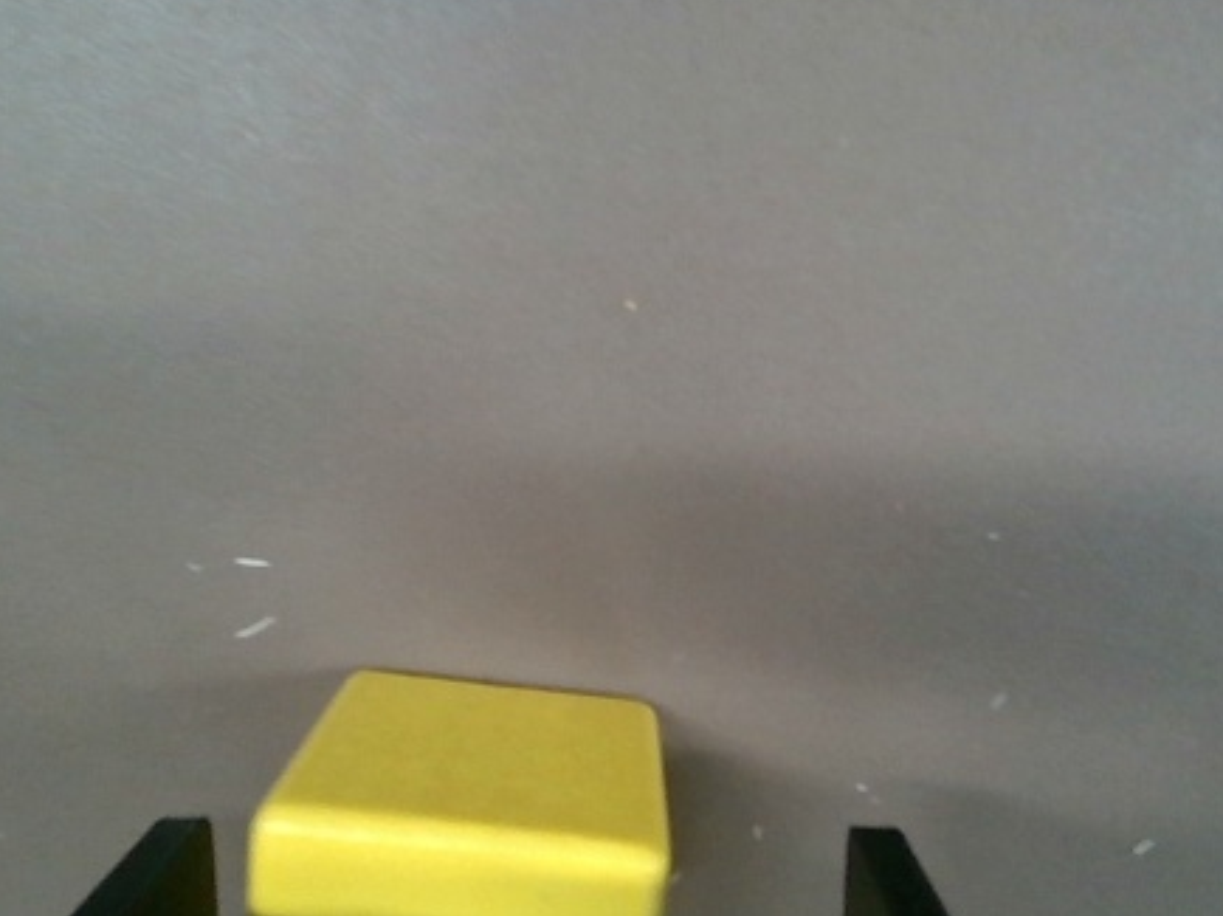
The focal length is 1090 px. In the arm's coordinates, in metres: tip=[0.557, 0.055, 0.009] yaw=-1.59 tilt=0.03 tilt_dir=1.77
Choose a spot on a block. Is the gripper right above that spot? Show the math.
Block: at (460, 872)
Spot straight below the gripper: (541, 855)
Gap right in the image: about -0.006 m
Gap up in the image: about 0.014 m
Image right, in the arm's axes = (cos(yaw), sin(yaw)) = (cos(-1.59), sin(-1.59)) = (-0.019, -1.000)
Image up, in the arm's axes = (-sin(yaw), cos(yaw)) = (1.000, -0.019)
Move = gap right * image right + gap up * image up = -0.006 * (-0.019, -1.000) + 0.014 * (1.000, -0.019) = (0.014, 0.006) m
Goal = tip + move = (0.557, 0.055) + (0.014, 0.006) = (0.571, 0.061) m
Distance to move = sqrt(0.014^2 + 0.006^2) = 0.015 m
Lined up (within 0.02 m)? 0.015 < 0.02, so yes
